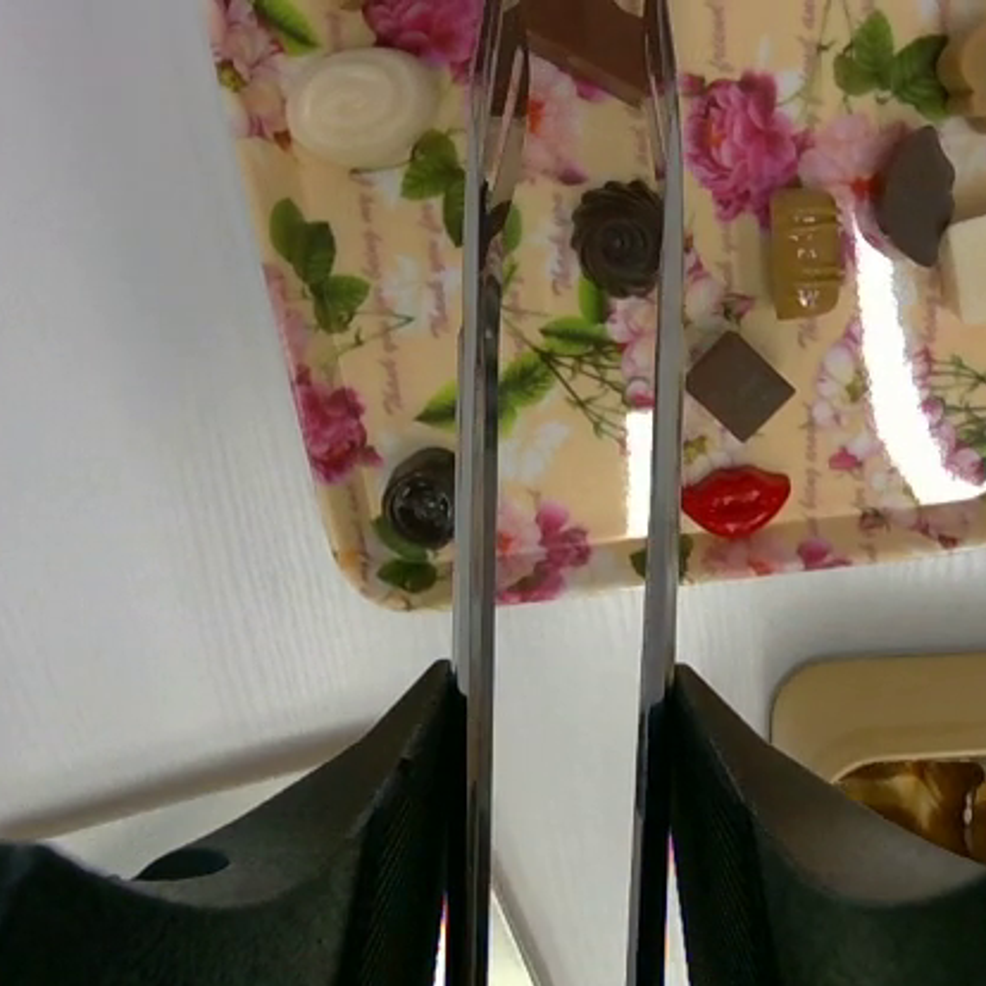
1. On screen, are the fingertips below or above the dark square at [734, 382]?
below
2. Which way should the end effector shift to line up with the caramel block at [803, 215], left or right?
right
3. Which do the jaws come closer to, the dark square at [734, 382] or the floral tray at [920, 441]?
the dark square
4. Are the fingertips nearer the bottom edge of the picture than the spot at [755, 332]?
yes
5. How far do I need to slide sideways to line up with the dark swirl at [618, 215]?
right by 0.014 m
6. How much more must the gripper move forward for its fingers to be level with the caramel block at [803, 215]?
around 0.134 m
